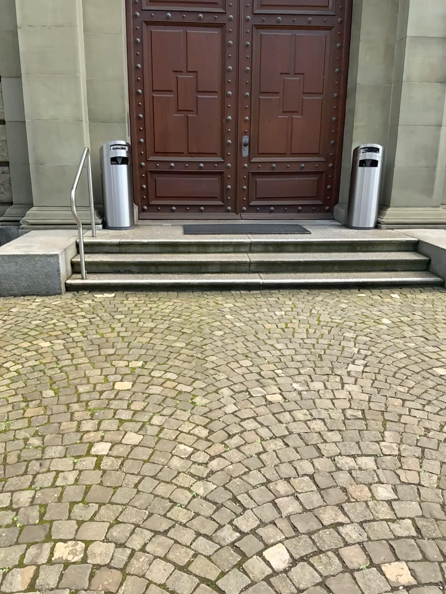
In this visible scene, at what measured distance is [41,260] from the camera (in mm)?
4676

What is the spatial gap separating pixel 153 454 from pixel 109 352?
3.97 feet

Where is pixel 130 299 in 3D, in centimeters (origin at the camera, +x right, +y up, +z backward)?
(-84, -8, -450)

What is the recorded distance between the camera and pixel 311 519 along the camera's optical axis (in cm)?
189

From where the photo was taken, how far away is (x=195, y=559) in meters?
1.71

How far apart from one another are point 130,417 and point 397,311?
2.50m

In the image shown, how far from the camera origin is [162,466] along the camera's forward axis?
2182mm

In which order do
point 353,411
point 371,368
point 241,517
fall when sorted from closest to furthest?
point 241,517
point 353,411
point 371,368

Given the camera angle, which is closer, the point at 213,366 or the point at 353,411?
the point at 353,411

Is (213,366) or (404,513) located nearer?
(404,513)

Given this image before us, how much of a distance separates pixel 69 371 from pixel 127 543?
148cm

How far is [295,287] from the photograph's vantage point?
4727 millimetres

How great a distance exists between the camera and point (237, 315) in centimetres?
406

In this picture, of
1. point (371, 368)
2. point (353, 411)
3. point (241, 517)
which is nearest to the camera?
point (241, 517)

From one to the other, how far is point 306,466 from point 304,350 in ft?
4.16

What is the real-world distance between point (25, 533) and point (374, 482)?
1.40 m

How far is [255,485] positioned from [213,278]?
2.88 m

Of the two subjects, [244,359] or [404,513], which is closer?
[404,513]

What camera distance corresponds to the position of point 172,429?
247 cm

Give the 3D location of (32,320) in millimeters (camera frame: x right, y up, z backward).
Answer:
(-1510, -237, -3926)

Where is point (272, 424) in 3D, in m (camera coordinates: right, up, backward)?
(0.25, -0.69, -2.52)

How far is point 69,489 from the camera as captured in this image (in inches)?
80.2

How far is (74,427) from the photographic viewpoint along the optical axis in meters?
2.47
